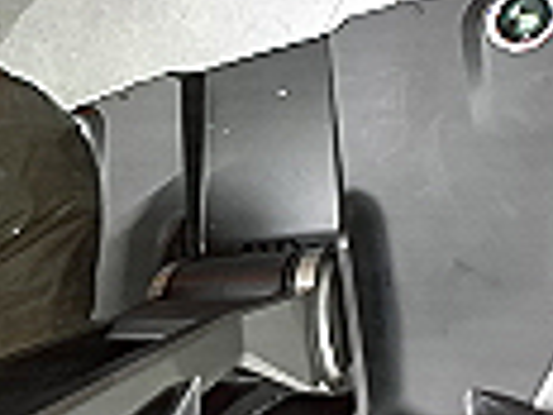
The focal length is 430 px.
Prompt: Do you see a dark plate anywhere?
Response: yes

Prompt: Checking: how far is the surface at (x=174, y=40) from the surface at (x=288, y=197)? Use a full sentence.
Response: Measured in 3D, the distance from the surface at (x=174, y=40) to the surface at (x=288, y=197) is 0.545 m.

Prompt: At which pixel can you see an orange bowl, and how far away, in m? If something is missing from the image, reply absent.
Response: absent

